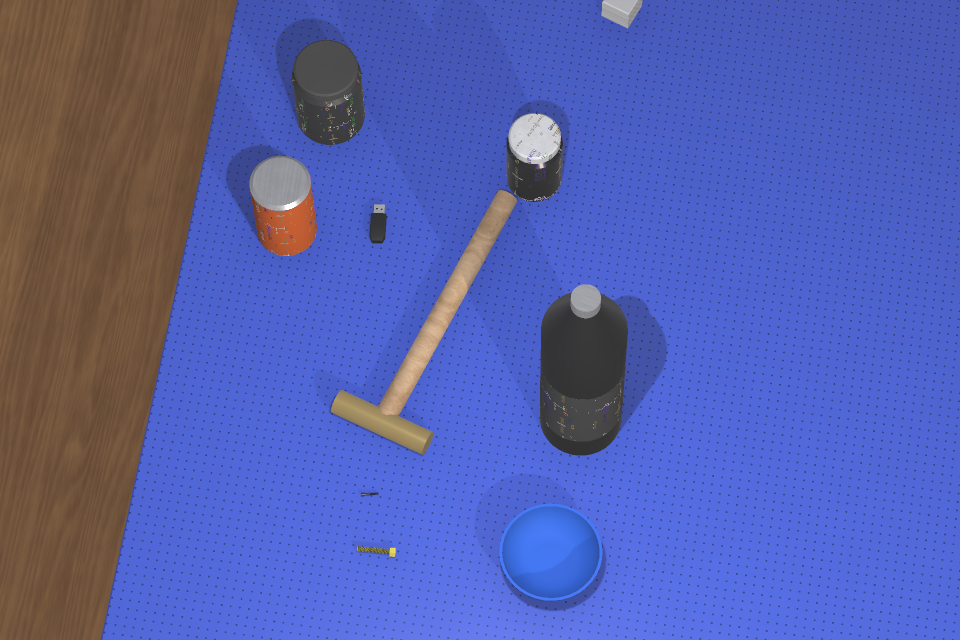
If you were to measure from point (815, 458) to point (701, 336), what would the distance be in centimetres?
18.6

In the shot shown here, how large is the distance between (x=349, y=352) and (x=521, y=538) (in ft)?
0.945

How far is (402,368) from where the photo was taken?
11.581ft

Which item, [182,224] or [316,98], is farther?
[182,224]

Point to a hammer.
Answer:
(427,341)

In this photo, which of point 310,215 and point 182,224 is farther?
point 182,224

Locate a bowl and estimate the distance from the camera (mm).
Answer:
(550, 552), 3463 mm

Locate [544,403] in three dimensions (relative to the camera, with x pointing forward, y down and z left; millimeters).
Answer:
(3443, 88, -68)

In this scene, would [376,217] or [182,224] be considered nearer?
[376,217]

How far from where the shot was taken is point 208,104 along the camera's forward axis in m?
4.635

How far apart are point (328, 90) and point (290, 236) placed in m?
0.164

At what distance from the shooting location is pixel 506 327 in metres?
3.574

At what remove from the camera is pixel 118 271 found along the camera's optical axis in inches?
178.36

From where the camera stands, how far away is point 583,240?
11.863 ft

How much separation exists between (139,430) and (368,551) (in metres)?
1.032

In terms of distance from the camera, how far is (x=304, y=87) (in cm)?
356.5

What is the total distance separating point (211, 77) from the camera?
465.3cm

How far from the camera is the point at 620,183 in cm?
364.4

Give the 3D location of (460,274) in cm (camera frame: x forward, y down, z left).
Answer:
(357.2, -5.0, 2.1)
